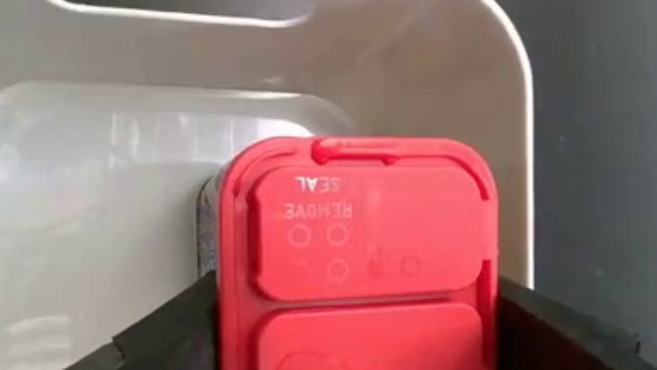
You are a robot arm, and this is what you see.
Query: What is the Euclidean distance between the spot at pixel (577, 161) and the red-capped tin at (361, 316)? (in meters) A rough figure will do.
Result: 0.16
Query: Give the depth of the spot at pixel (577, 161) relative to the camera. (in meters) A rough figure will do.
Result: 0.22
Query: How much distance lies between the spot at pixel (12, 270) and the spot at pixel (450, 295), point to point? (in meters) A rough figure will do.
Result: 0.13
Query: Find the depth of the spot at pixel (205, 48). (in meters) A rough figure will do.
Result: 0.15
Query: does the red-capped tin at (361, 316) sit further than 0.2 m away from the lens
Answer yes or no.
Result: No.
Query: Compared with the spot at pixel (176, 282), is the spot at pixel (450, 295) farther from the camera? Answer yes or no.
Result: No.
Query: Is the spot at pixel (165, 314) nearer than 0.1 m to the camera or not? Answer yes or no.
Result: Yes.
